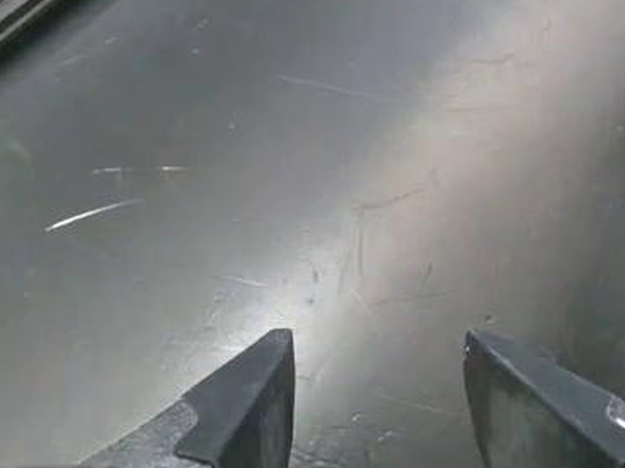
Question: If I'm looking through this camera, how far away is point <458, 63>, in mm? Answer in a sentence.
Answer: From the viewpoint of this photo, point <458, 63> is 380 mm away.

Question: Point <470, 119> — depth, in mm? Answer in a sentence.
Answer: From where the picture was taken, point <470, 119> is about 363 mm away.

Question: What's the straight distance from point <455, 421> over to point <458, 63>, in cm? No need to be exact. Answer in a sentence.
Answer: Going straight from point <455, 421> to point <458, 63> covers 24 cm.

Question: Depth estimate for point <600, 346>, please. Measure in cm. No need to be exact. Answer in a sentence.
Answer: From the lens, point <600, 346> is about 31 cm away.

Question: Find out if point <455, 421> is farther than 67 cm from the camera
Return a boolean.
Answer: False

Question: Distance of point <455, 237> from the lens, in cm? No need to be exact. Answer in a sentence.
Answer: The estimated depth of point <455, 237> from the camera is 33 cm.

